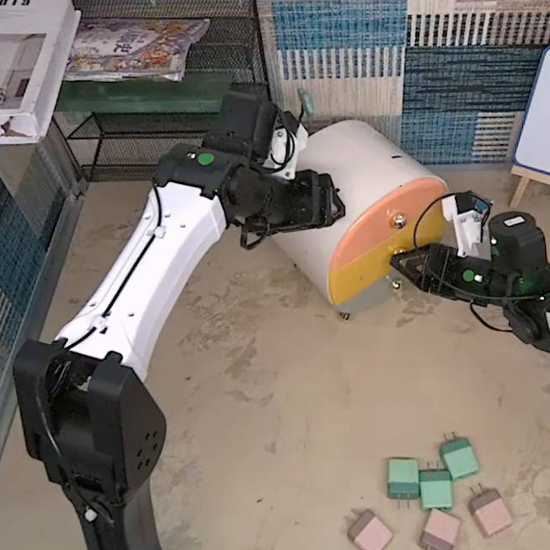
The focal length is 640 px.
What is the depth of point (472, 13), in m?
1.030
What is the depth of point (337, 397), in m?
0.944
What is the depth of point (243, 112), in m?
0.667
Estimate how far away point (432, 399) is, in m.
0.943
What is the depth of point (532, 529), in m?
0.831
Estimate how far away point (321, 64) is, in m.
1.101
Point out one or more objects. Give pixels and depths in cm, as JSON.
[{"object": "green plug cube one", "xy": [461, 461], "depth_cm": 86.5}, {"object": "green plug cube three", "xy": [436, 484], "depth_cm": 84.6}, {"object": "black wire shelf rack", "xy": [108, 129], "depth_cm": 117.0}, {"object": "colourful snack bag", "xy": [104, 47], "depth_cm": 86.0}, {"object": "green plug cube two", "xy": [403, 481], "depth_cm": 84.3}]
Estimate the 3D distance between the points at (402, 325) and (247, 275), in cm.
27.5
